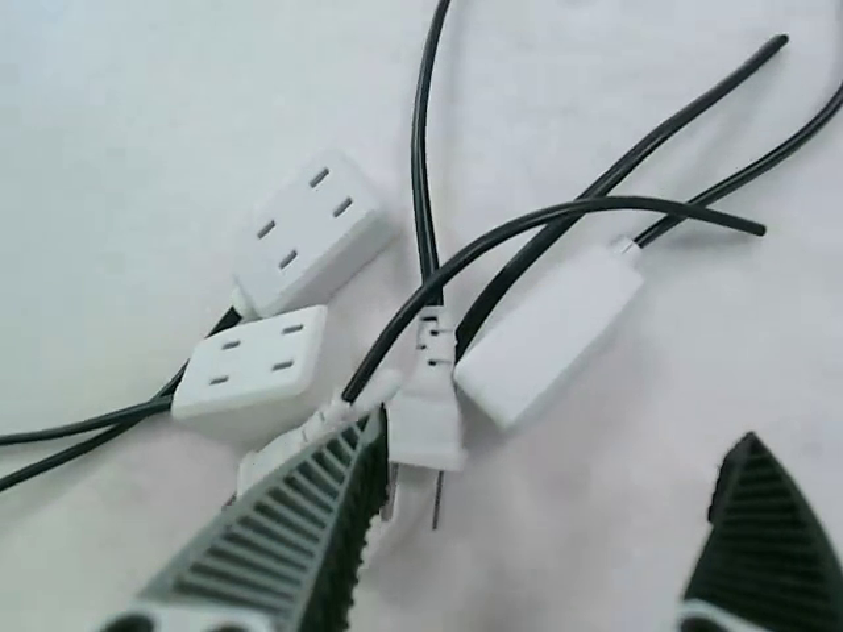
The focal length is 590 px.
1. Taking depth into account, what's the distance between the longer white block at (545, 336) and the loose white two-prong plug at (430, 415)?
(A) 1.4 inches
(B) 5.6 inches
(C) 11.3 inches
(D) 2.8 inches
A
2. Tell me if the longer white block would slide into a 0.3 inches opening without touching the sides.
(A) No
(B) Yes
A
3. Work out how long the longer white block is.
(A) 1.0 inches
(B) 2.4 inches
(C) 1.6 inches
B
